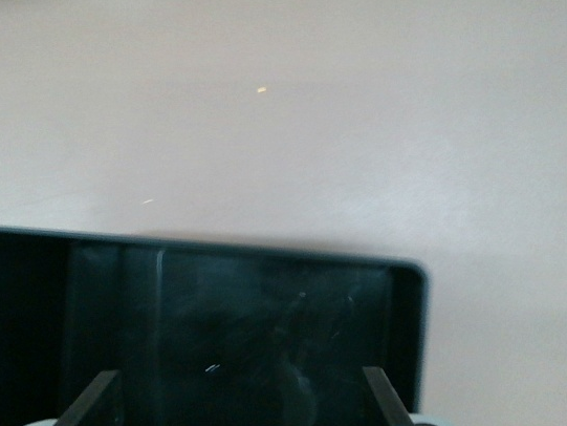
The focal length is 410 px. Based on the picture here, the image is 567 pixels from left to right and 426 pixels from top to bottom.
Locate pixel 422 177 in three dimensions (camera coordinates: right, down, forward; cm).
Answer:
(12.0, -3.0, 35.5)

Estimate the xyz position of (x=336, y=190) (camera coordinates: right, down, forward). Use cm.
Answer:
(4.7, -2.0, 36.4)

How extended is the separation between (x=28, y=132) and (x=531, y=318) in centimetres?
50.1

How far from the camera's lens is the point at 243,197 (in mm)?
374

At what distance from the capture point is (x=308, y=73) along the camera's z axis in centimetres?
37.4

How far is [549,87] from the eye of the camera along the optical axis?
34.7cm

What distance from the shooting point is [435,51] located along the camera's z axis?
362mm

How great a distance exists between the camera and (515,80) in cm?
35.1

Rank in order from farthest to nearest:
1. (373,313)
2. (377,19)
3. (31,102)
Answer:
(31,102), (377,19), (373,313)

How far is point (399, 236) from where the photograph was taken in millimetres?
355

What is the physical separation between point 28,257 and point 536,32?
18.42 inches

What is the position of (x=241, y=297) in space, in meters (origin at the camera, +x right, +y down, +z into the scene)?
(-0.038, 0.076, 0.360)

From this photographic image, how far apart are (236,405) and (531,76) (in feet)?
1.247

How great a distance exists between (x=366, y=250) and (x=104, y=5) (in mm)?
352

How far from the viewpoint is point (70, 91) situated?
0.403 metres

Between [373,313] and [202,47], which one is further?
[202,47]

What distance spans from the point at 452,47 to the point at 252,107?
0.597 ft

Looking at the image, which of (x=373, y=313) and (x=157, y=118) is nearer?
(x=373, y=313)

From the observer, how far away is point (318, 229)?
1.194 feet

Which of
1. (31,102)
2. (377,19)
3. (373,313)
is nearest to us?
(373,313)

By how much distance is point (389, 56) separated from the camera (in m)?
0.366

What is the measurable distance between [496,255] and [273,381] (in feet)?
0.718

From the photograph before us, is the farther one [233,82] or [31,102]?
[31,102]
